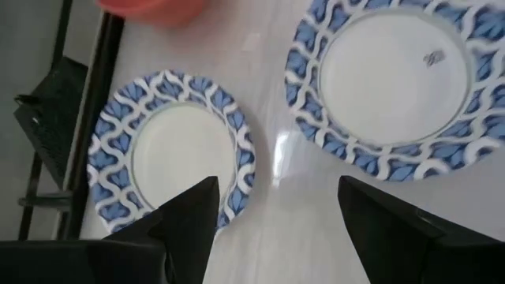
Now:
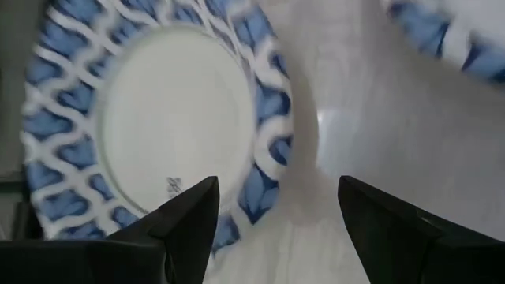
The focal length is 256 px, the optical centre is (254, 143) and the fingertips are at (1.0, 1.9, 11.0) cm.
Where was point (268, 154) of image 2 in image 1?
[243, 182]
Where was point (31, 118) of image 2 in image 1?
[93, 156]
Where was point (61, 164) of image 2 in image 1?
[110, 185]
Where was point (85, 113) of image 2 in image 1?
[125, 152]
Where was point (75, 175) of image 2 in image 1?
[119, 192]
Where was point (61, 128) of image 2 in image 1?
[110, 162]
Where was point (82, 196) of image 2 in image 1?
[124, 206]
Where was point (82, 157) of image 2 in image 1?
[122, 180]
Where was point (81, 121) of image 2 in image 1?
[122, 158]
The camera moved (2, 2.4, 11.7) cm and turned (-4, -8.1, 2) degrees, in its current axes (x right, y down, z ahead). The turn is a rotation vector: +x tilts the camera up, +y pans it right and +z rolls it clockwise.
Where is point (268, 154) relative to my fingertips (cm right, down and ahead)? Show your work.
In image 1: (243, 182)
Lens distortion: too large to triangulate
Estimated depth: about 12.8 cm
Right of the camera = (x - centre x) * depth / focal length = (268 - 254) * 12.8 / 256 = 0.7 cm
Down from the camera = (y - centre y) * depth / focal length = (154 - 143) * 12.8 / 256 = 0.6 cm
From the fingertips = (right, down, depth) - fingertips = (0.7, 0.6, 12.8) - (1.0, 1.9, 11.0) = (-0.3, -1.3, 1.8) cm
Between the fingers? no
